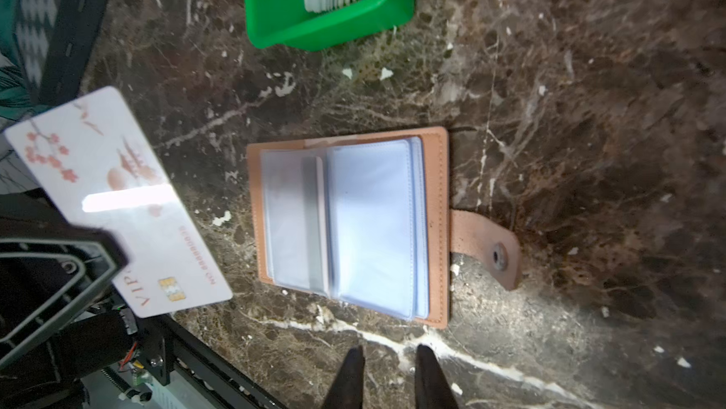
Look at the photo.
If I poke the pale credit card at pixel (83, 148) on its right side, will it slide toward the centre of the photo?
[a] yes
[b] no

b

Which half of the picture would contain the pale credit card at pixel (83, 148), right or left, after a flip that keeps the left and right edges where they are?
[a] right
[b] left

b

